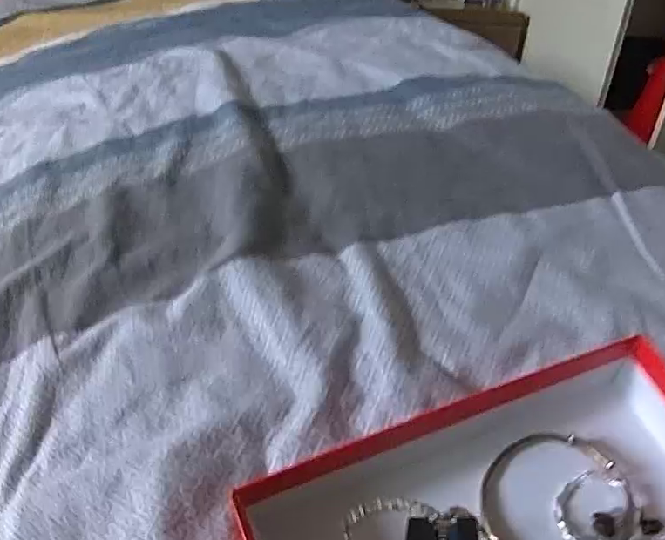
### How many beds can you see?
One

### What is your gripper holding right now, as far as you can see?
Nothing visible; no gripper in view

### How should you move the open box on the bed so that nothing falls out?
Keep it level and move slowly

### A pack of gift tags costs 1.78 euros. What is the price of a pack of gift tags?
1.78 euros

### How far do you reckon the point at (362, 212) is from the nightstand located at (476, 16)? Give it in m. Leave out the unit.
1.396

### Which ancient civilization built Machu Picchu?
The Inca

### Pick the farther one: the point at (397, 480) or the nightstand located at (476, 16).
nightstand located at (476, 16)

